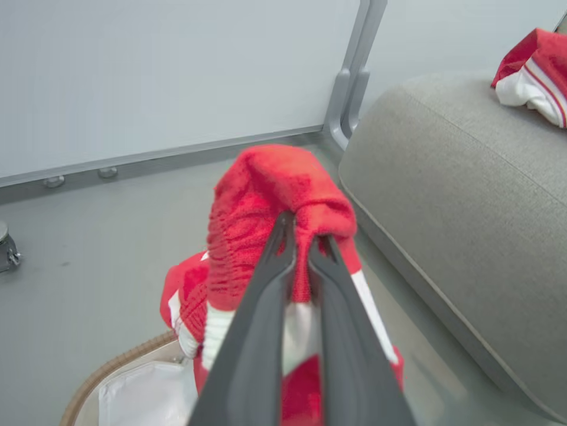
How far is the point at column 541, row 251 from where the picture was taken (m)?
The picture puts the point at column 541, row 251 at a depth of 0.324 meters.
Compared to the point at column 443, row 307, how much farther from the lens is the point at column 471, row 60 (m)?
The range offset of the point at column 471, row 60 beyond the point at column 443, row 307 is 0.451 meters.
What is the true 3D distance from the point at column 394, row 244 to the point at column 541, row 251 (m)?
Measured point to point, the point at column 394, row 244 and the point at column 541, row 251 are 0.214 meters apart.
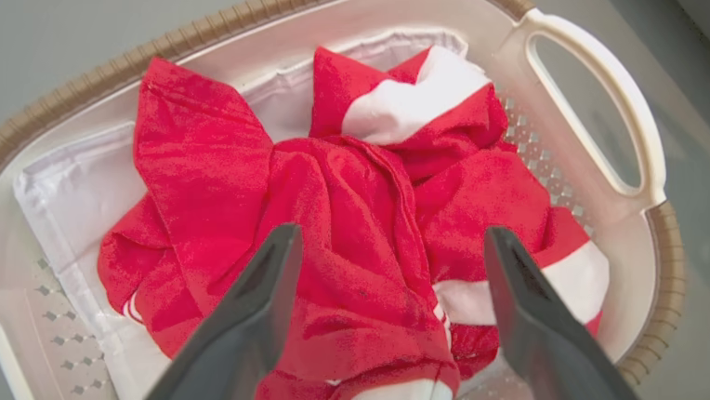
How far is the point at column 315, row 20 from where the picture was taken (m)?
The picture puts the point at column 315, row 20 at a depth of 0.234 meters.
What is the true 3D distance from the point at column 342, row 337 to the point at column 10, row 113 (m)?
Measured point to point, the point at column 342, row 337 and the point at column 10, row 113 are 0.325 meters apart.
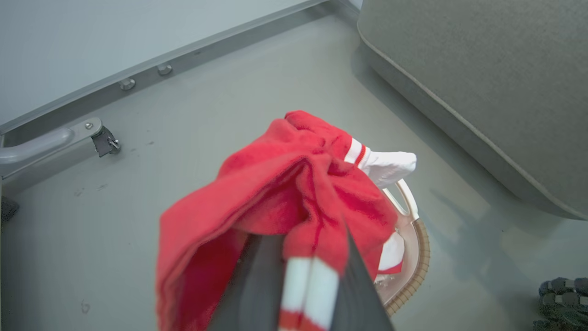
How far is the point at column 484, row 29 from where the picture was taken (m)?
The picture puts the point at column 484, row 29 at a depth of 0.294 meters.
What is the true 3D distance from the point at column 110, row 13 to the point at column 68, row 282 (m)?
Measured point to point, the point at column 110, row 13 and the point at column 68, row 282 are 0.509 meters apart.
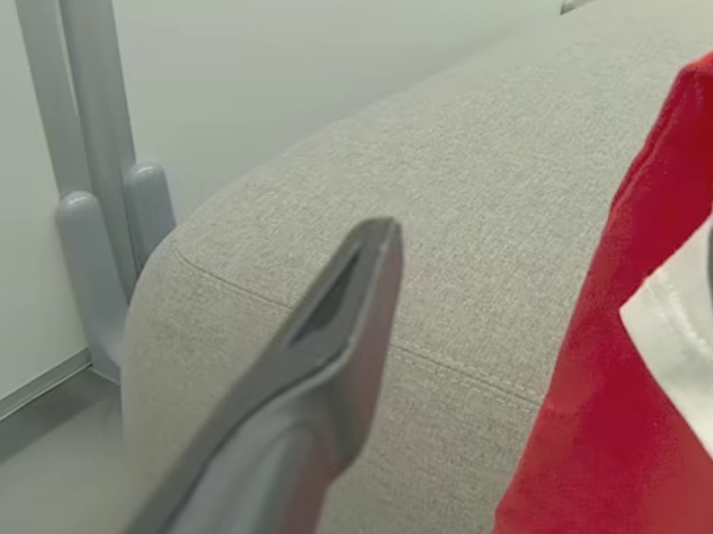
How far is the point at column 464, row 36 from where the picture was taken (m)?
The picture puts the point at column 464, row 36 at a depth of 1.149 meters.
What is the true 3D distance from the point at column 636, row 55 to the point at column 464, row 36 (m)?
Measured point to point, the point at column 636, row 55 and the point at column 464, row 36 are 0.526 meters apart.
